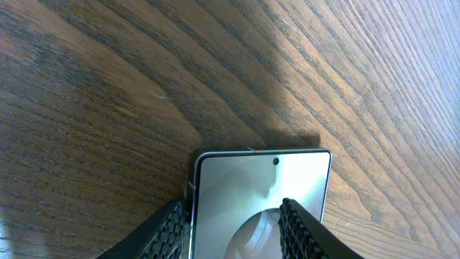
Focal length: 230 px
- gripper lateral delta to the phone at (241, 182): 0.5 cm to the right
